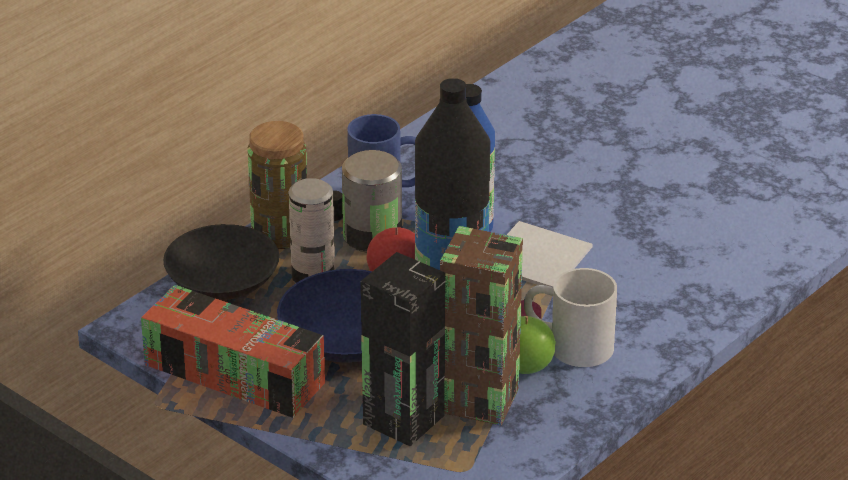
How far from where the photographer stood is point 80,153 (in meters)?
3.422

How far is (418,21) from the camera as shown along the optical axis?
389.3cm

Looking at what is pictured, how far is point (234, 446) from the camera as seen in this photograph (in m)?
3.965

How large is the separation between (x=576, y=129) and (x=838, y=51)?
0.423 meters

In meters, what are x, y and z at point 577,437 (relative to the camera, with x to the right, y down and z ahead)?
(0.174, 0.224, 2.945)

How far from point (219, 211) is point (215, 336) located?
2.436ft

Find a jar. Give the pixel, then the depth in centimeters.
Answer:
(274, 177), 316.6 centimeters

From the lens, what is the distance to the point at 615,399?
2.999m

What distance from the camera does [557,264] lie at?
3.202 metres

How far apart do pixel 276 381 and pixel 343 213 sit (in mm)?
341

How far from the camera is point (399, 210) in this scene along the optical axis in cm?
321.5

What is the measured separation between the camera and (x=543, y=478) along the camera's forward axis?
2.888m

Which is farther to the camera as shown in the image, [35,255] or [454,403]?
[35,255]

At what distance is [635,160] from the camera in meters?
3.397

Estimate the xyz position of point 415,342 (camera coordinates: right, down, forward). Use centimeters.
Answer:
(-0.9, 11.3, 285.3)

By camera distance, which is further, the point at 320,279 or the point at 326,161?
the point at 326,161

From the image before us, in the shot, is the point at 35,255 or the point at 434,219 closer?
the point at 434,219

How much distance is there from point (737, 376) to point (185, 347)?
5.628 ft
